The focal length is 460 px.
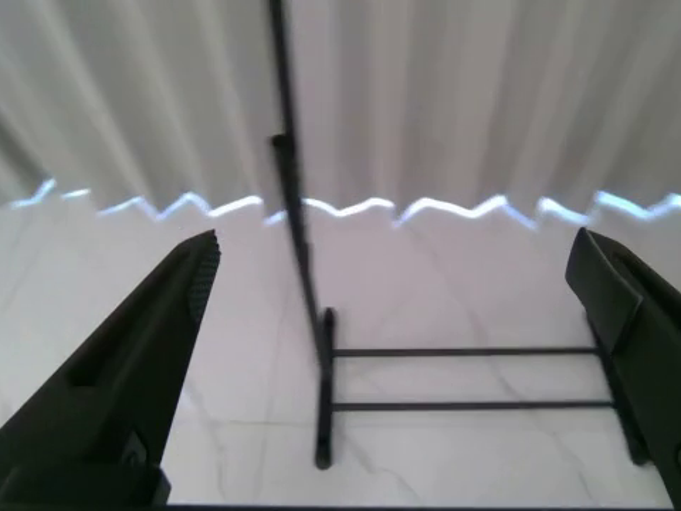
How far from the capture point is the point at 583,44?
1038mm

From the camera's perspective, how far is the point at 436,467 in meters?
1.00

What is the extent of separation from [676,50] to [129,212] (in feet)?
5.05

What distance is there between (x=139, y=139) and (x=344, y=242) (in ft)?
2.10

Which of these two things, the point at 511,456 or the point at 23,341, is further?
the point at 23,341

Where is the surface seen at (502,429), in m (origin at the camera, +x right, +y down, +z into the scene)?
(0.375, 0.402, 1.046)

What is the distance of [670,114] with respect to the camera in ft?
3.83

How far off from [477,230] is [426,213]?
0.541ft

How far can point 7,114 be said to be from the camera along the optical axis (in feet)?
4.18

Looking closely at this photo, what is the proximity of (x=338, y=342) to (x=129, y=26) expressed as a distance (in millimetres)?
891

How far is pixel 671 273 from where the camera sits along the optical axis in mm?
1282

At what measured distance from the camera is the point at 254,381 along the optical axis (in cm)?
113.3

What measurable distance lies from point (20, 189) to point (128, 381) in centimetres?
163.7

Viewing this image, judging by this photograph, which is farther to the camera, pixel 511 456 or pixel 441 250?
pixel 441 250

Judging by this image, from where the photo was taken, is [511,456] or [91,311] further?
[91,311]

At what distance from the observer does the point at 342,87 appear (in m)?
1.16

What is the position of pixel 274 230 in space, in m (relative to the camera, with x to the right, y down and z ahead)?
(-0.200, -0.075, 1.413)

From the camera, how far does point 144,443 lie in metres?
0.15

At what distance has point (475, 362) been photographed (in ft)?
3.76

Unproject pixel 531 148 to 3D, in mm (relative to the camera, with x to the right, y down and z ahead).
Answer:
(538, -303, 1280)

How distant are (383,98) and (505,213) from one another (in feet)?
1.80
